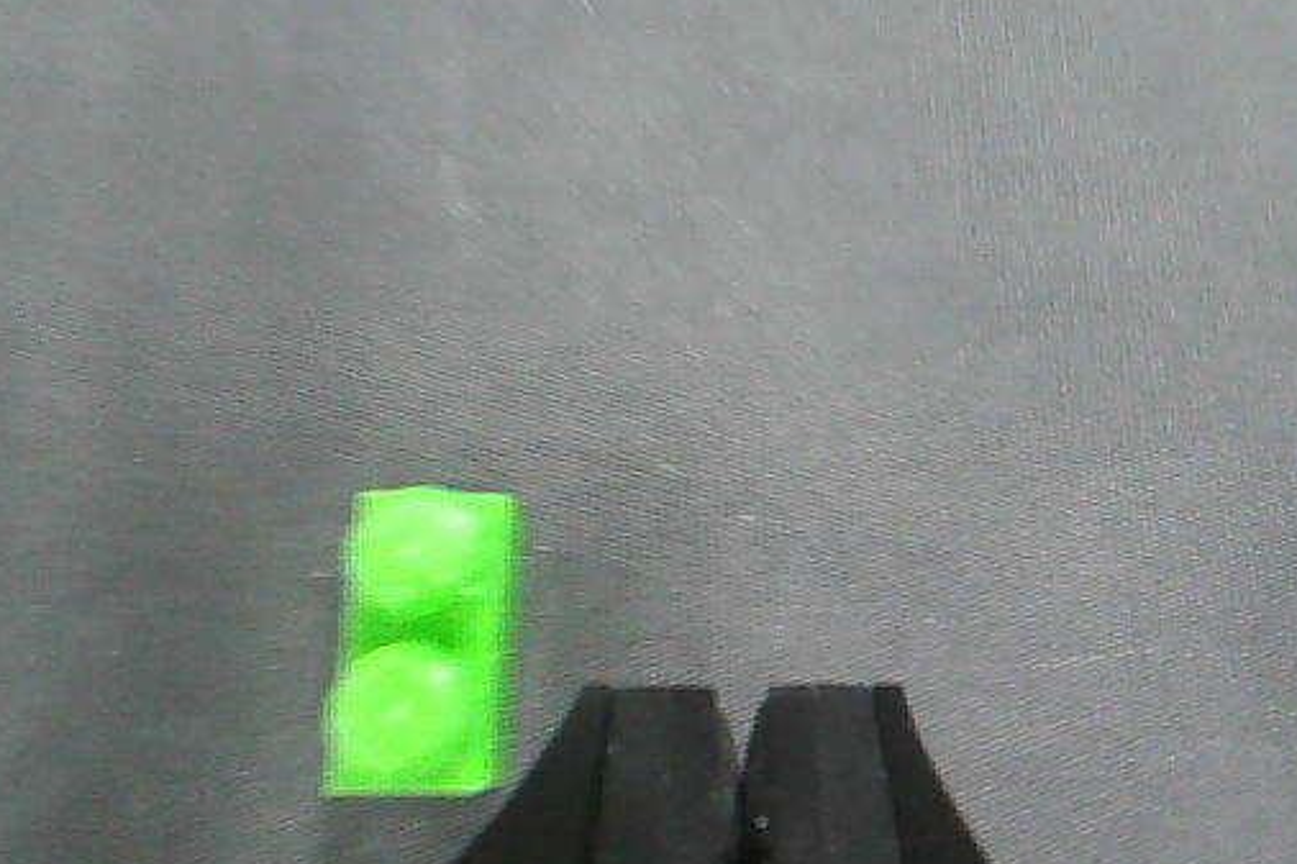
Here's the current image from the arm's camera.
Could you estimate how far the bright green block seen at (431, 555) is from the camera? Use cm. 26.2 centimeters
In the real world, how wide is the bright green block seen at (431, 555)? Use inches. 1.4 inches
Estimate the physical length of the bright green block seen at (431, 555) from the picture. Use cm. 6.2 centimeters
